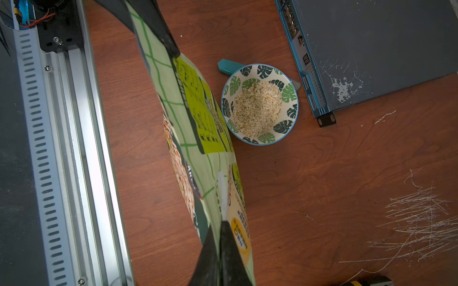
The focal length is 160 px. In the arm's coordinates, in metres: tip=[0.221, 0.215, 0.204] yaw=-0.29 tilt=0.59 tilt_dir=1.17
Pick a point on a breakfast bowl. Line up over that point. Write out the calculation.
Breakfast bowl: pixel (289, 93)
Spot straight below the gripper: (222, 232)
Error right in the picture ≈ 0.123 m
Error up in the picture ≈ 0.145 m
Picture right, in the arm's axes = (cos(yaw), sin(yaw)) = (cos(-0.29), sin(-0.29)) = (0.958, -0.286)
Picture up, in the arm's axes = (-sin(yaw), cos(yaw)) = (0.286, 0.958)
Move = error right × picture right + error up × picture up = 0.123 × (0.958, -0.286) + 0.145 × (0.286, 0.958) = (0.159, 0.104) m
New position = tip + move = (0.221, 0.215) + (0.159, 0.104) = (0.380, 0.319) m
Length of the move = √(0.159² + 0.104²) = 0.190 m
Lined up to begin with (within 0.02 m)? 0.190 ≥ 0.02, so no
